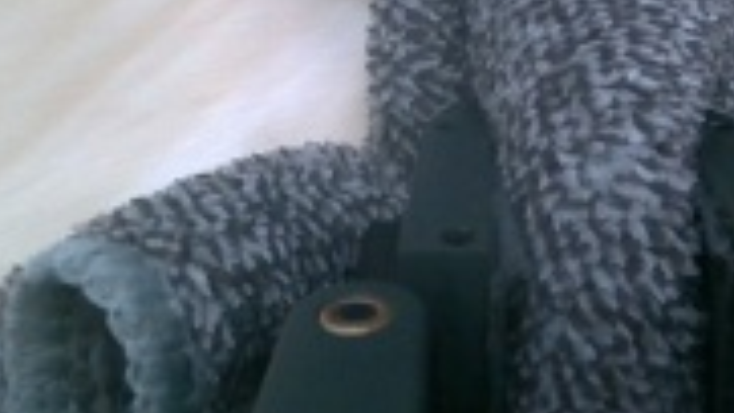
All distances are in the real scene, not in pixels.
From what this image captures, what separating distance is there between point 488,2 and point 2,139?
0.234 ft

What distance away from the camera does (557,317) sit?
2.83 inches

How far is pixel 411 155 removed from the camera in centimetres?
9.7

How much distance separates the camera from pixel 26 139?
0.125 m

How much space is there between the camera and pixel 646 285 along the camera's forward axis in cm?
7.0

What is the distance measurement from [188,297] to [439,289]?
2.3cm

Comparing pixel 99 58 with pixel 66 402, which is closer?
pixel 66 402

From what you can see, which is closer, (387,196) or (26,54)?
(387,196)

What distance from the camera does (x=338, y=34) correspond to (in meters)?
0.129

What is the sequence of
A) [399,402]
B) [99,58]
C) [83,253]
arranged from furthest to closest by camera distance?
[99,58] → [83,253] → [399,402]

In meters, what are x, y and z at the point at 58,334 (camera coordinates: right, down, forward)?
(-0.028, 0.011, 0.088)

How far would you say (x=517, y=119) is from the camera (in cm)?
8.0

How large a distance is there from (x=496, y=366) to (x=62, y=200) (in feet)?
0.234

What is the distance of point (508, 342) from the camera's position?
0.076 m

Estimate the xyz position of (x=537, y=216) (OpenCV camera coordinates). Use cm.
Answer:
(1.5, 0.1, 7.4)

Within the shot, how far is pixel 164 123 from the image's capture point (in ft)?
0.412

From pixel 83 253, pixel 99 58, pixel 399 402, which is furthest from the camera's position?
pixel 99 58

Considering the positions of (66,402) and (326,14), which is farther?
(326,14)

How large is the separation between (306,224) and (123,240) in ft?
0.053

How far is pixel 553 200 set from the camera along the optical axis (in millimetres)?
74

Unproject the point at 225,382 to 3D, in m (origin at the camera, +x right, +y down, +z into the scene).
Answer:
(-0.012, 0.015, 0.082)
